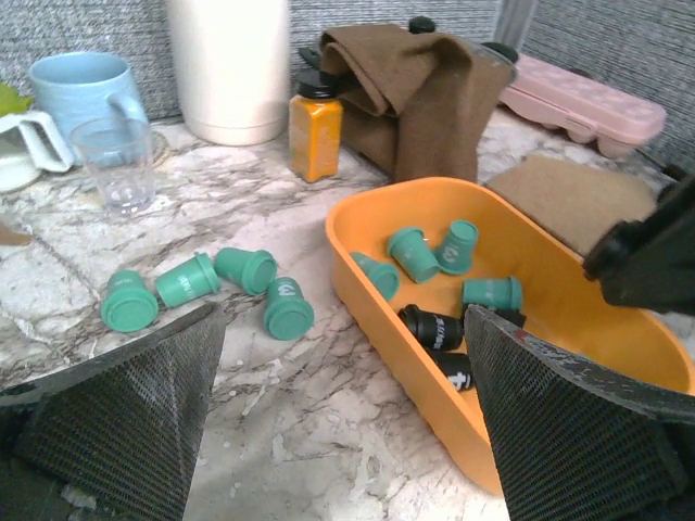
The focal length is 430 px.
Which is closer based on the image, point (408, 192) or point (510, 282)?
point (510, 282)

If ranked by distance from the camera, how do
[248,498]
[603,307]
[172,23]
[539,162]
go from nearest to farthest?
1. [248,498]
2. [603,307]
3. [172,23]
4. [539,162]

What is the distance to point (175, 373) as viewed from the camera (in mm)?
109

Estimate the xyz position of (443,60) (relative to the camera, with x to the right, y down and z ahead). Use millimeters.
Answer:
(91, -191, 400)

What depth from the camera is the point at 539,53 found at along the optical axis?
0.75 metres

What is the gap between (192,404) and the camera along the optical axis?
0.12m

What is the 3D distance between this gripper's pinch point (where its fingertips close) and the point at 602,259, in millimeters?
142

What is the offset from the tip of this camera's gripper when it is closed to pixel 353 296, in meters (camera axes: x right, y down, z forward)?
(0.011, 0.007, 0.158)

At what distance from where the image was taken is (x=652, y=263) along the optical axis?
0.18 metres

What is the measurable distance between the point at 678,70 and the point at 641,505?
2.427ft

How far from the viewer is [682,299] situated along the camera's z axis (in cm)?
18.0

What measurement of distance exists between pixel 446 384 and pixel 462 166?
234 millimetres

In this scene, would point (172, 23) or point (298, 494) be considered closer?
point (298, 494)

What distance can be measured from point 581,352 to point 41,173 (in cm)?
52.9

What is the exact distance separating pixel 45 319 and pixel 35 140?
0.646 feet

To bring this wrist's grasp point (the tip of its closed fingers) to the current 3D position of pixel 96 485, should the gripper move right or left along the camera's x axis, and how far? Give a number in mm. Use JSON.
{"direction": "left", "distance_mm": 39}

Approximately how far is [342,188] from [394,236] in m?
0.12

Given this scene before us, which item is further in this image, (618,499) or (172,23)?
(172,23)

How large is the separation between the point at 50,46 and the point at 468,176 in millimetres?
493

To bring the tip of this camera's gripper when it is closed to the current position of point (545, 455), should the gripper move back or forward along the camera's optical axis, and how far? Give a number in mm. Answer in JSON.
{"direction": "back", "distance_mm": 61}

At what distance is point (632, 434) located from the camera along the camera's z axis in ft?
0.20

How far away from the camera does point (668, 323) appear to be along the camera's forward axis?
36.8 cm

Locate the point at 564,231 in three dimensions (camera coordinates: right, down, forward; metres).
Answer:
(0.225, -0.031, 0.438)

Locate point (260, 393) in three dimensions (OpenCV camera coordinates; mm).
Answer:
(-58, 87, 282)

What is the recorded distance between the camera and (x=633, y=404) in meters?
0.07

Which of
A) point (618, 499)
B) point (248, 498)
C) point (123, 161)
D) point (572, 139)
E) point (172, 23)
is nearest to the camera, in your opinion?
point (618, 499)

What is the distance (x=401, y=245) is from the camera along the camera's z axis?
1.190ft
